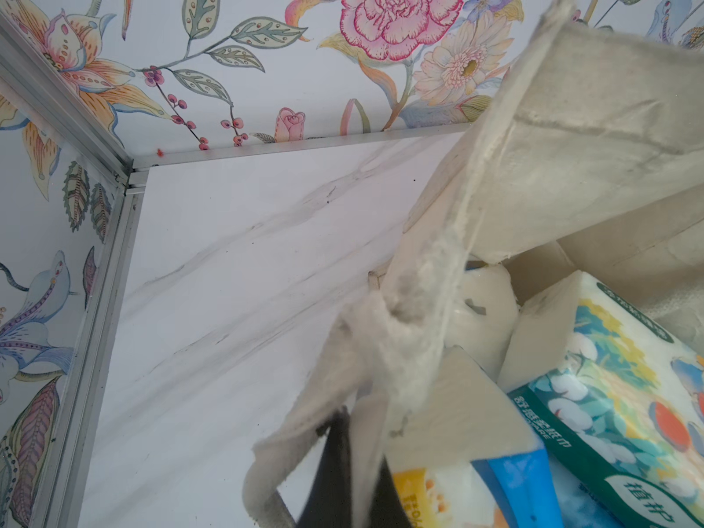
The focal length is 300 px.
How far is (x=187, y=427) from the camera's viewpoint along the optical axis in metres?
0.307

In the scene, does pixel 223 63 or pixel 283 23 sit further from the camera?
pixel 223 63

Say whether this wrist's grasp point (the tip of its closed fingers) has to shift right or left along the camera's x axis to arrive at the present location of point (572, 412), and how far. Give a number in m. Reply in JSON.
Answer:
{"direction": "right", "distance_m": 0.111}

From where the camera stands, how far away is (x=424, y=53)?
1.317 ft

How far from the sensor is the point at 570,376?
0.473 ft

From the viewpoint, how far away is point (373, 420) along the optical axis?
0.075 metres

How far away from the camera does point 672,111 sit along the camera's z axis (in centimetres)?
9.9

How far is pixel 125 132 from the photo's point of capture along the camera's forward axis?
440mm

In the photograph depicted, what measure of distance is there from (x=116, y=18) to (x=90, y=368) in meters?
0.380

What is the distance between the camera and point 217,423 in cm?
30.8

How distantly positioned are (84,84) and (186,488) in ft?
1.516

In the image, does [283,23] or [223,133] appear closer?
[283,23]

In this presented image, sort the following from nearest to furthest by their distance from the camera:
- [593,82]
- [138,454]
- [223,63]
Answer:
[593,82], [138,454], [223,63]

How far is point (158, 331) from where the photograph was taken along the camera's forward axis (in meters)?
0.347

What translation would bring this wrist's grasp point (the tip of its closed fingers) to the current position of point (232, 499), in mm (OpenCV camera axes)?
(-112, 158, 186)

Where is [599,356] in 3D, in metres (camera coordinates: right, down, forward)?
(0.125, 0.043, 0.149)

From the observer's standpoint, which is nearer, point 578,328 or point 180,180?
point 578,328

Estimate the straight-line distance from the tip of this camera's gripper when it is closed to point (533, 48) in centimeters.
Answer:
12.0

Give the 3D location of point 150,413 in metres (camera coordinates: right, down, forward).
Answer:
(-0.209, 0.145, 0.312)

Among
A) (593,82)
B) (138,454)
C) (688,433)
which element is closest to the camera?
(593,82)

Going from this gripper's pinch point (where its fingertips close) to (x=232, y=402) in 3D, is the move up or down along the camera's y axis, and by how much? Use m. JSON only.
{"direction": "down", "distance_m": 0.088}

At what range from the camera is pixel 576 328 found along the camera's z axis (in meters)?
0.157

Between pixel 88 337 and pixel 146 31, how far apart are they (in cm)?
36.1

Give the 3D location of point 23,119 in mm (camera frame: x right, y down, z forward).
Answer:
(-385, -159, 346)

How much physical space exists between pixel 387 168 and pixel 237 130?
9.51 inches
